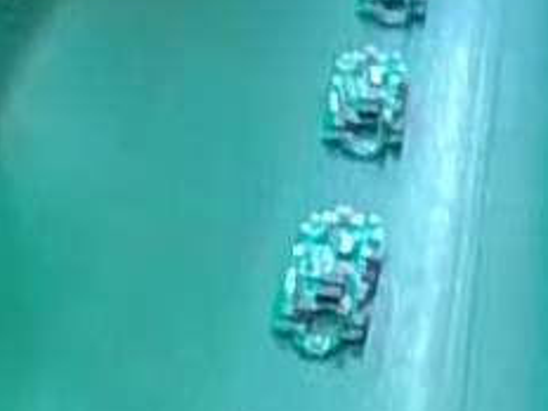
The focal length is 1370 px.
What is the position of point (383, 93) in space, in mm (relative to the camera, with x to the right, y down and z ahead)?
(61, -63, 767)

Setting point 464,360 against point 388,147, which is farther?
point 388,147

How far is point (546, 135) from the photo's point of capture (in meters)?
0.801

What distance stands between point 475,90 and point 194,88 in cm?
16.7

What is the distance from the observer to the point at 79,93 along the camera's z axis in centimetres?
80.1

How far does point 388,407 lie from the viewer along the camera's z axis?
2.078 ft

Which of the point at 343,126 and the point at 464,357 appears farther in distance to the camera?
the point at 343,126

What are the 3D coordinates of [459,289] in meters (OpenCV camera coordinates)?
(0.092, 0.042, 0.679)

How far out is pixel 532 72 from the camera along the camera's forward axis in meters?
0.836

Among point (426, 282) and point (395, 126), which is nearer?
point (426, 282)

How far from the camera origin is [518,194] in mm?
733

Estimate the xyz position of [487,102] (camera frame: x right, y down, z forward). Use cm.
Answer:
(12.3, -6.0, 78.4)

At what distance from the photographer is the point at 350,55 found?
2.601 feet

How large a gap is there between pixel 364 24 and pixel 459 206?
0.549 ft

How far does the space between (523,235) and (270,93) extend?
19.3 centimetres

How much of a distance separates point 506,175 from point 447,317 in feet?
0.371

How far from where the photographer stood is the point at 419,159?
2.405 feet

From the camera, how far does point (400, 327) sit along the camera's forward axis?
651mm

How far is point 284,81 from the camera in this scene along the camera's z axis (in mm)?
822

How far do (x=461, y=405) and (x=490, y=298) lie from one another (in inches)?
2.53

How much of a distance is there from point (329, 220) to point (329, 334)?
7.5cm
